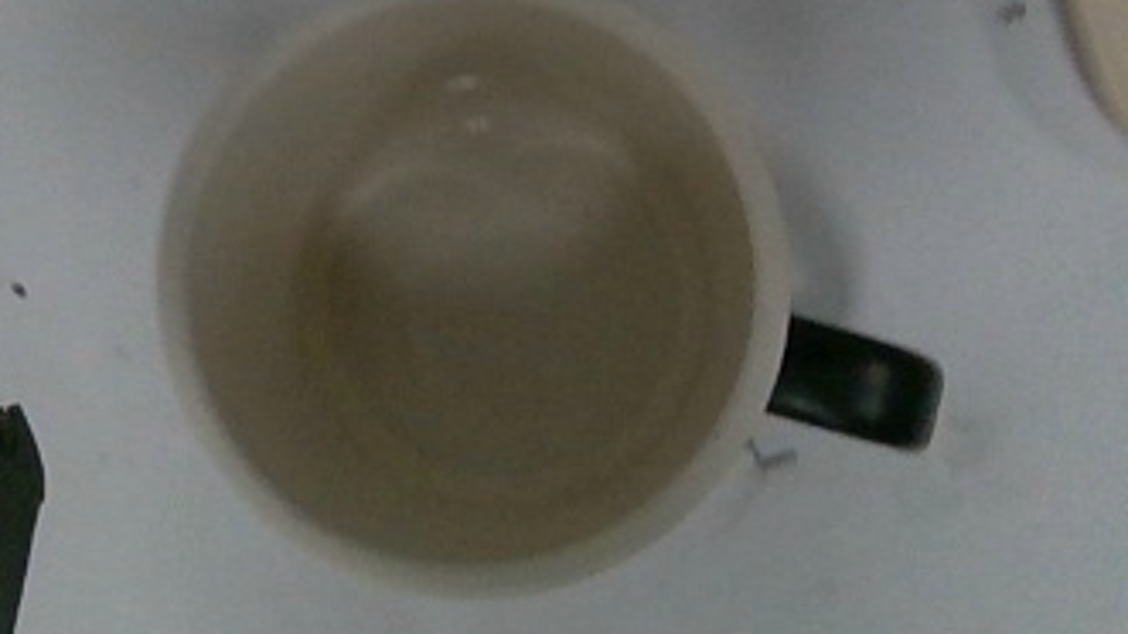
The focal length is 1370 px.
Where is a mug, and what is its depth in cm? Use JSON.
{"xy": [482, 325], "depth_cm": 28.3}
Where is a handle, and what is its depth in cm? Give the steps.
Position in the image: (843, 383)
Edge pixels: (846, 434), (870, 338)
Size in the image = sqrt((870 - 846)**2 + (434 - 338)**2) = 99 px
True size ~ 1.5 cm
Depth = focal length * true size / size in the image = 1370 * 1.5 / 99 = 20.8 cm
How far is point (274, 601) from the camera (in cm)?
27.5
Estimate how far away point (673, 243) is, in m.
0.28
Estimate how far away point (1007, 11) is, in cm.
28.7
